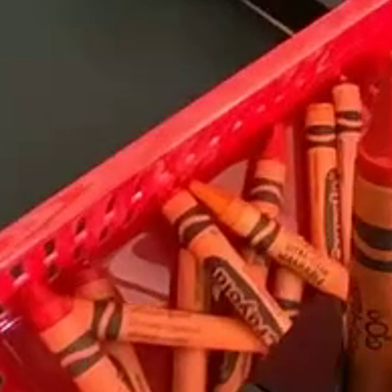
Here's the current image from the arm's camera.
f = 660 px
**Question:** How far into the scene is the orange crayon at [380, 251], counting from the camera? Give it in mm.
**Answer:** roughly 79 mm

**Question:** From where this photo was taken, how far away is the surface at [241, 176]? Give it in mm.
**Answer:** roughly 184 mm

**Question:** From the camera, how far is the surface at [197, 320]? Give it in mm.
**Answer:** roughly 152 mm

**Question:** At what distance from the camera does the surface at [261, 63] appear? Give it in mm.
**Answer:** roughly 138 mm

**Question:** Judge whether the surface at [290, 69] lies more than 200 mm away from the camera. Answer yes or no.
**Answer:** no

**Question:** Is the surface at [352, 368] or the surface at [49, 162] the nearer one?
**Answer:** the surface at [352, 368]

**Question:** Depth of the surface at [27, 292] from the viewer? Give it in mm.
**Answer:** roughly 140 mm

